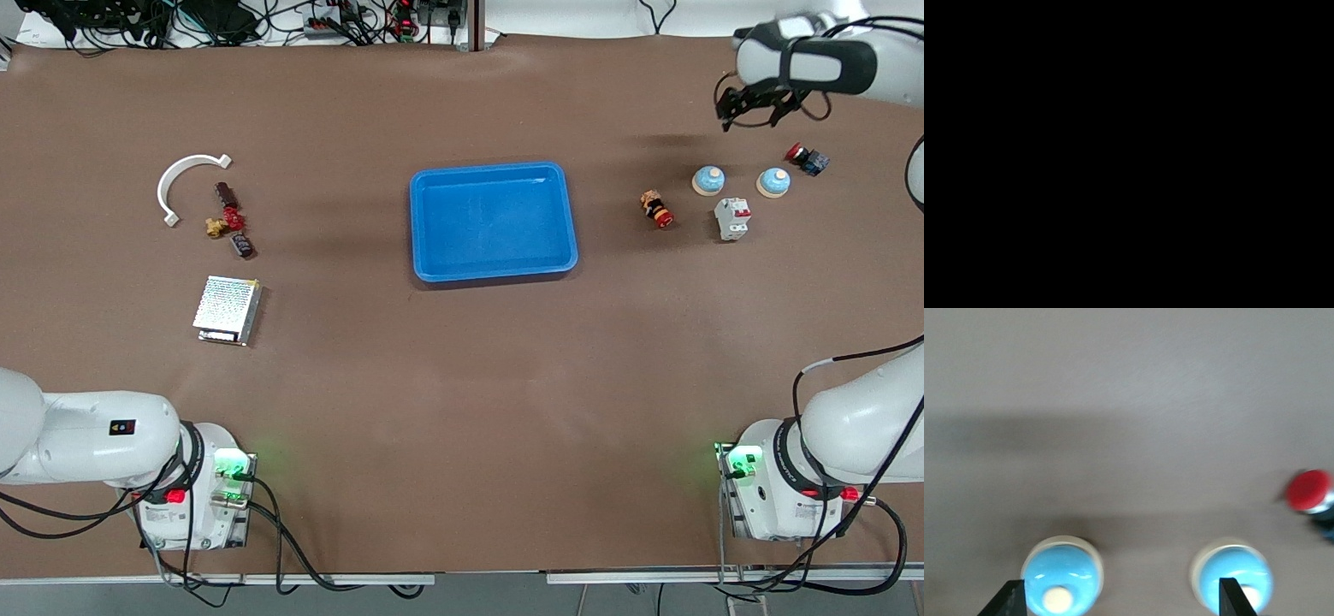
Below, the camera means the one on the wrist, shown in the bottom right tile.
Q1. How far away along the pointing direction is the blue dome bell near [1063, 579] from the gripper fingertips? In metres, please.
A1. 0.065 m.

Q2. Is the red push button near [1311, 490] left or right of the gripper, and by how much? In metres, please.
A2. 0.142 m to the right.

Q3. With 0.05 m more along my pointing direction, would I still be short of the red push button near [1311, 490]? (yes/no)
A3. Yes.

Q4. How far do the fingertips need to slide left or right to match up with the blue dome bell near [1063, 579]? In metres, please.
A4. 0.045 m to the left.

